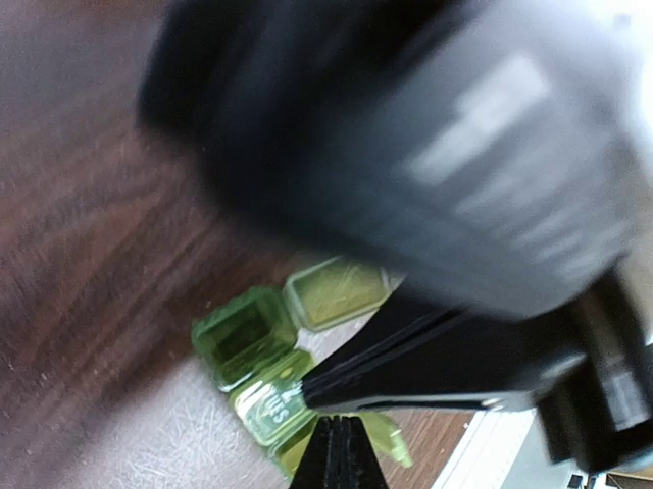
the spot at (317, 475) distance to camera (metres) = 0.063
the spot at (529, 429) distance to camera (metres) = 0.322
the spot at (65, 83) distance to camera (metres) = 0.103
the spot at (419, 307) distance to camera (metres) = 0.088
